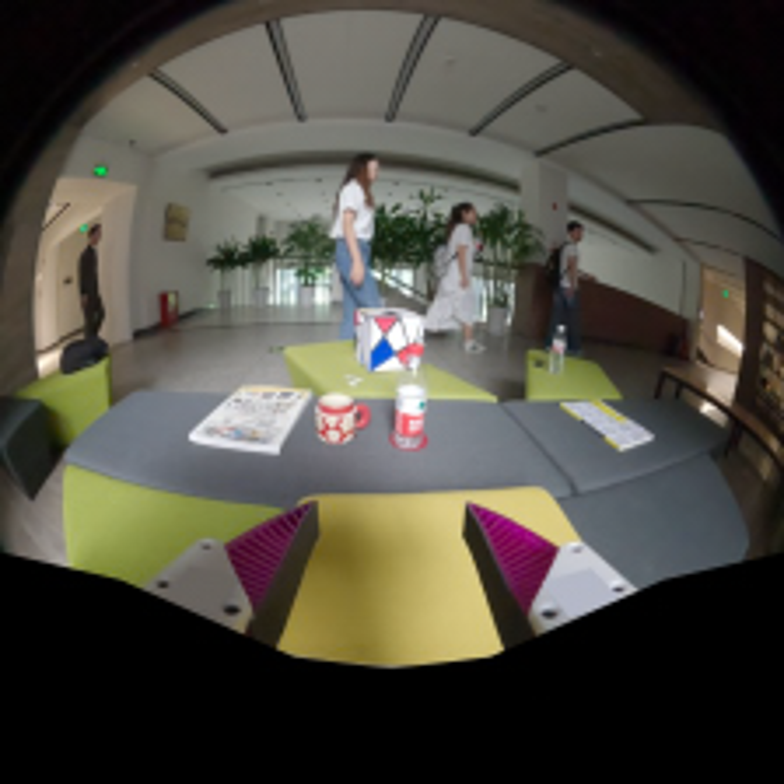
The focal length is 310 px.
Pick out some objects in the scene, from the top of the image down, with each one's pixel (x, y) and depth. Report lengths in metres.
framed picture: [176, 222], 3.681 m
green potted plant: [400, 236], 3.484 m
green potted plant: [306, 243], 5.410 m
green potted plant: [509, 243], 3.740 m
green potted plant: [257, 250], 5.243 m
green potted plant: [229, 257], 5.259 m
red fire extinguisher box: [169, 299], 3.930 m
colorful geometric box: [386, 337], 1.094 m
clear plastic bottle: [558, 344], 1.265 m
clear plastic bottle: [411, 390], 0.621 m
red patterned mug: [337, 418], 0.648 m
white magazine: [257, 418], 0.727 m
yellow and white booklet: [621, 432], 0.751 m

